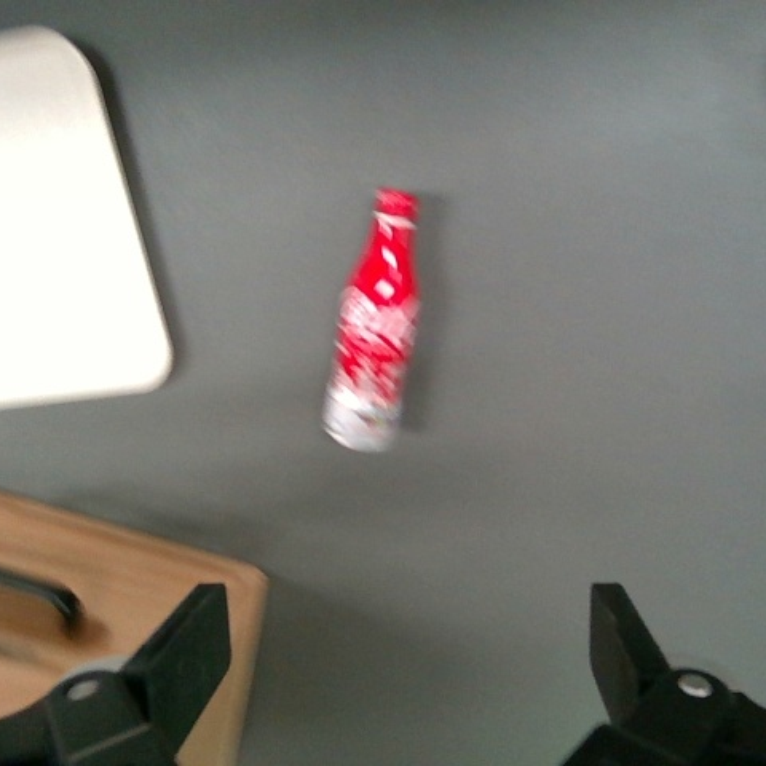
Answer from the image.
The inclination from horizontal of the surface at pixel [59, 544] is 90 deg.
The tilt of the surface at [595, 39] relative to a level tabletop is 0 deg.
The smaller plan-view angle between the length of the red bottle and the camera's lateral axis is 80 deg.
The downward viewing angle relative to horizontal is 71 deg.
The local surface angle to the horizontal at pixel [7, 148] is 1 deg.
